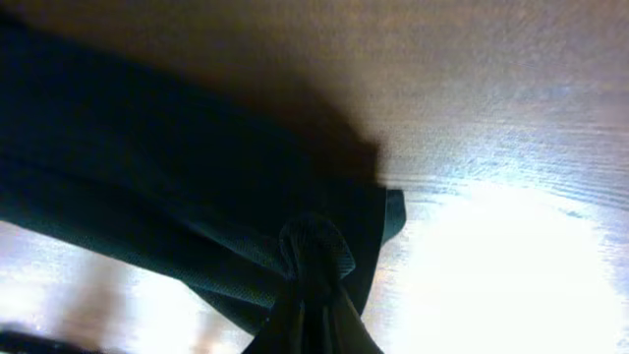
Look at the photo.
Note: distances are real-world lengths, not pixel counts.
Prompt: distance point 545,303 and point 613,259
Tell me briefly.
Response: ~6.2 cm

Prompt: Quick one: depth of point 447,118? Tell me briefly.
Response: Around 22.9 cm.

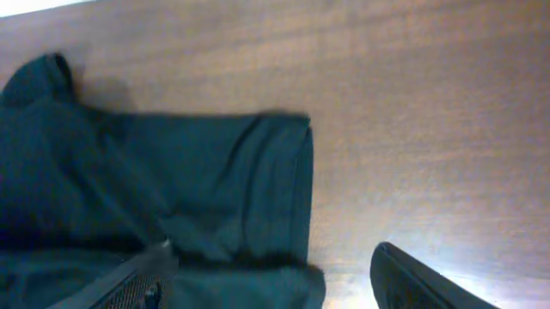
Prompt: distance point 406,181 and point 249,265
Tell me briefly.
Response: ~21.3 cm

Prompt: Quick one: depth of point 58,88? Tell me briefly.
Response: Around 39.6 cm.

